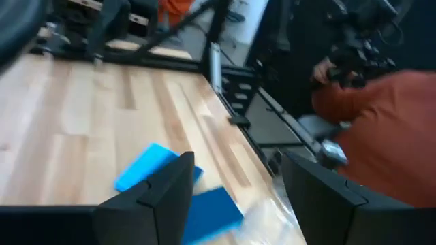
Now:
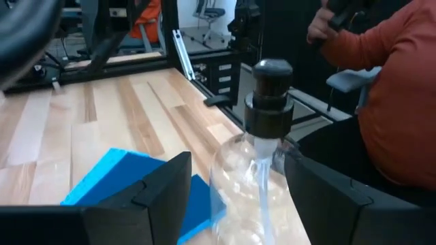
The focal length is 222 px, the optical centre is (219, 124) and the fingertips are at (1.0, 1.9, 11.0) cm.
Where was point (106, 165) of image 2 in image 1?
[151, 159]
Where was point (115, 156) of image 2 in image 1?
[157, 152]
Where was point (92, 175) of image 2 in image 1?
[139, 164]
